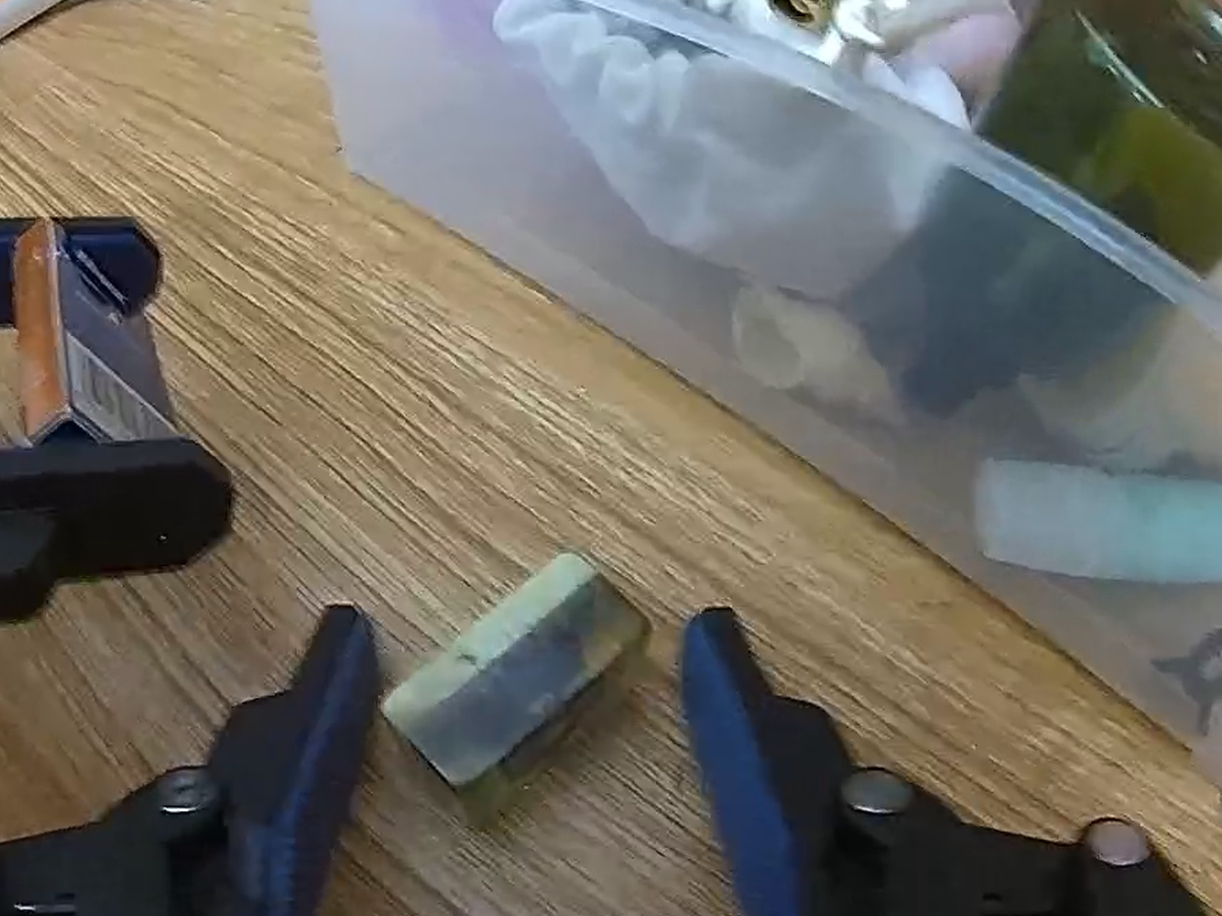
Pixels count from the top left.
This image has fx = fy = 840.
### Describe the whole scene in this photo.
A gripper with dark blue and black fingers is open around a small pale green block on a wood-grain surface. A translucent plastic bin holding assorted items fills the upper right. At the left edge, a small orange and grey object sits between black and dark blue parts.

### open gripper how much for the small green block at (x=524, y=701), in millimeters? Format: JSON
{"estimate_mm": 19}

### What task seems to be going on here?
Picking up a small block with a gripper

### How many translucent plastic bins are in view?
One

